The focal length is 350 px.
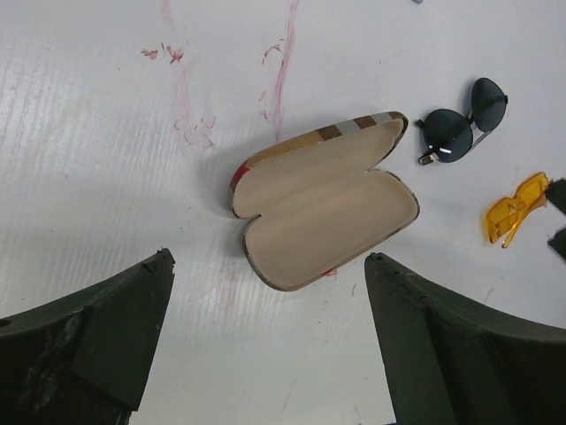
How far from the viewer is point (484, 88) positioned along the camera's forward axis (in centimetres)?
37.8

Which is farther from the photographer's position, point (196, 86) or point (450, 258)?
point (450, 258)

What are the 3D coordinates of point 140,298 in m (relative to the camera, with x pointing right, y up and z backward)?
(-0.049, -0.027, -0.115)

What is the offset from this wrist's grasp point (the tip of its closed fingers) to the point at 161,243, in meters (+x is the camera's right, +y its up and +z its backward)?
(-0.077, 0.000, -0.084)

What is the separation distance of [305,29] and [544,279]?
52.2 cm

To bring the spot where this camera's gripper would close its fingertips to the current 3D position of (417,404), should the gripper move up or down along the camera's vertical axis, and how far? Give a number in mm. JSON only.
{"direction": "down", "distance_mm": 33}

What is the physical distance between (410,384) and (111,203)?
193 millimetres

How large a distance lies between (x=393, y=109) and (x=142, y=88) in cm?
22.3

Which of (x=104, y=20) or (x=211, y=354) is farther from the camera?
(x=211, y=354)

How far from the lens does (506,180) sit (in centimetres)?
44.2

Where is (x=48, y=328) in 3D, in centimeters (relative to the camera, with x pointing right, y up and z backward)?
(-5.0, -2.3, -7.2)

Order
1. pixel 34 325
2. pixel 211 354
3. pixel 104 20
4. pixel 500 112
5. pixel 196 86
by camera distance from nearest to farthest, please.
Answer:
1. pixel 34 325
2. pixel 104 20
3. pixel 196 86
4. pixel 211 354
5. pixel 500 112

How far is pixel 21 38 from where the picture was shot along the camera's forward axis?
0.184m

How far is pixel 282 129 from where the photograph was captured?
10.63 inches

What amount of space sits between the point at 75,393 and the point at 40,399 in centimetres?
1.2

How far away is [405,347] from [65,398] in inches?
3.51

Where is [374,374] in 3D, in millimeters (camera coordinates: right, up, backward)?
(92, -162, -356)

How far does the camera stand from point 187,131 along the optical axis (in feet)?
0.765

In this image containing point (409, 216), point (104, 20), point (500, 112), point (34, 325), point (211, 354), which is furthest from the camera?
point (500, 112)

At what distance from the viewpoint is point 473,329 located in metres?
0.068

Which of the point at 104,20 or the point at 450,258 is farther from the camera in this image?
the point at 450,258

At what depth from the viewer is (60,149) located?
0.198m

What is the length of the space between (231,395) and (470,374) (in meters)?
0.246

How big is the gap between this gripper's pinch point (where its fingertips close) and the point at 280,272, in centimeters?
9.3

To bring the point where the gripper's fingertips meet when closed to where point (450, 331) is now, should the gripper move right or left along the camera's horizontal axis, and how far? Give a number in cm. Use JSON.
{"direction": "right", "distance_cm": 4.3}

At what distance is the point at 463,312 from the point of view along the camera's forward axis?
0.082 metres

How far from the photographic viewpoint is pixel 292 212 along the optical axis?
282mm
